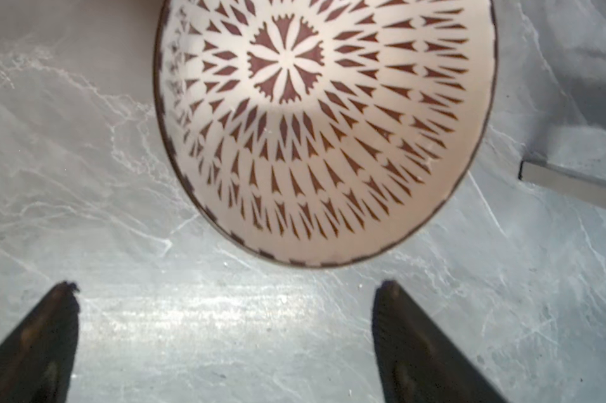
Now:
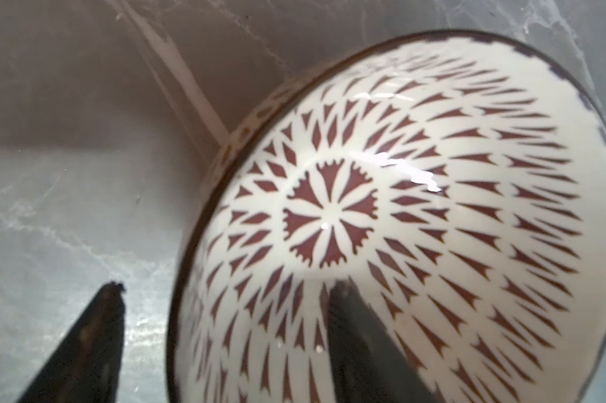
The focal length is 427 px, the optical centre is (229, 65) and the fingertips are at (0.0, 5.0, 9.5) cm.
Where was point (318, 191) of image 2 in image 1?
[275, 39]
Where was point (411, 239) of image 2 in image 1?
[351, 80]
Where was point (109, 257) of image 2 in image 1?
[111, 97]
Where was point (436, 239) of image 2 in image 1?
[371, 78]
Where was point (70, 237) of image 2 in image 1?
[79, 78]
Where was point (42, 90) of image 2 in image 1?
out of view
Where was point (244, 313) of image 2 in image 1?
[218, 124]
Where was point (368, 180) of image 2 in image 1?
[315, 33]
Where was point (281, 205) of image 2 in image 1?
[245, 49]
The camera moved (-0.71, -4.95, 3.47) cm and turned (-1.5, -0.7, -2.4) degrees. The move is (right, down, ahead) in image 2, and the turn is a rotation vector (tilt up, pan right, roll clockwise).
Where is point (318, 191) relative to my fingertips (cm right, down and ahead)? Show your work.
Same point in image 1: (275, 39)
Lens distortion: small
Without the rotation = (275, 39) rotated by (1.5, 0.7, 2.4) degrees = (282, 30)
Disparity in y = 30 - 191 = -161 px
Pixels from centre = 30 - 65 = -35 px
Depth = (focal length · move down - pixels from centre · move ahead) / disparity = (427 · (-4.95) - (-35) · 3.47) / (-161) = (-2113.65 - (-121.45)) / (-161) = -1992.2 / (-161) = 12.4 cm
Right of the camera ≈ 2.6 cm
Down from the camera ≈ 3.4 cm
From the fingertips = (right, down, depth) - fingertips = (2.6, 3.4, 12.4) - (0.0, 5.0, 9.5) = (2.6, -1.6, 2.9) cm
Between the fingers? no
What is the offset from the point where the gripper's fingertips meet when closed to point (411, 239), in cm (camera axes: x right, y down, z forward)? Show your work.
Same point in image 1: (351, 80)
Lens distortion: small
Without the rotation = (351, 80) rotated by (1.5, 0.7, 2.4) degrees = (356, 74)
Disparity in y = 74 - 239 = -165 px
Pixels from centre = 74 - 65 = 9 px
Depth = (focal length · move down - pixels from centre · move ahead) / disparity = (427 · (-4.95) - 9 · 3.47) / (-165) = (-2113.65 - 31.23) / (-165) = -2144.88 / (-165) = 13.0 cm
Right of the camera ≈ 5.6 cm
Down from the camera ≈ 5.0 cm
From the fingertips = (right, down, depth) - fingertips = (5.6, 5.0, 13.0) - (0.0, 5.0, 9.5) = (5.6, 0.0, 3.5) cm
Between the fingers? no
